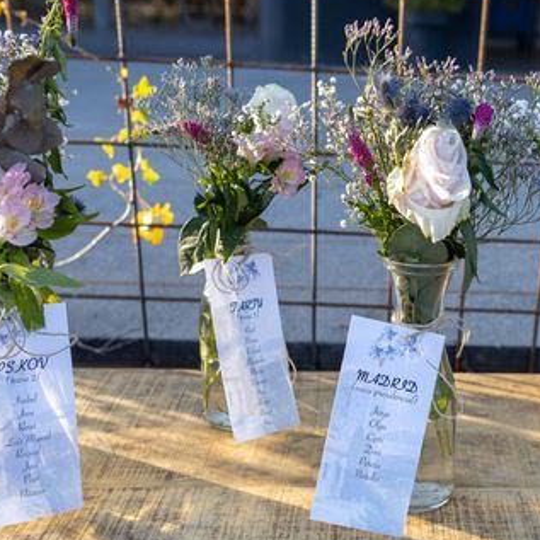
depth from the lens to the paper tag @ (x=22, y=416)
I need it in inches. 40.6in
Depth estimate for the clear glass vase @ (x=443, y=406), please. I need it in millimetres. 1075mm
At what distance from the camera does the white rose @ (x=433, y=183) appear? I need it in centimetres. 92.0cm
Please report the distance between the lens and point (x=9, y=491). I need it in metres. 1.029m
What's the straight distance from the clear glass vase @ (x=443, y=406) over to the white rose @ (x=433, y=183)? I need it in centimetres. 24.5cm
